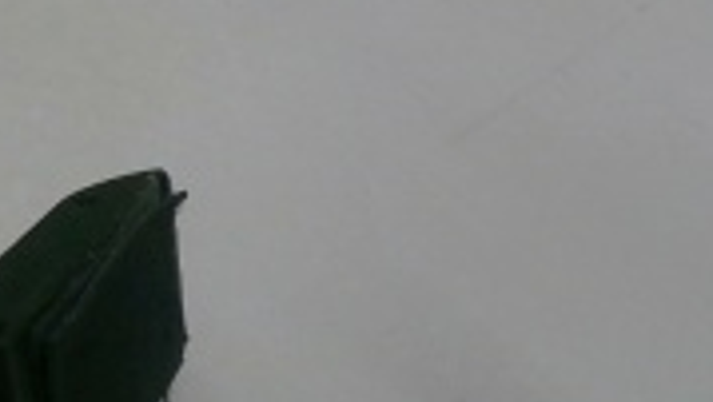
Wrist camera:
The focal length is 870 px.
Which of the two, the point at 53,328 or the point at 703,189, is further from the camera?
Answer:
point at 703,189
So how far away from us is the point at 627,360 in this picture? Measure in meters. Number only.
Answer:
0.190
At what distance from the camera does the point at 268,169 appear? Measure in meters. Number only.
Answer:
0.208
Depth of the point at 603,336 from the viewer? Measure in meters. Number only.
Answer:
0.194
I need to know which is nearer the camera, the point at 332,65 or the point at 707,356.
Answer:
point at 707,356
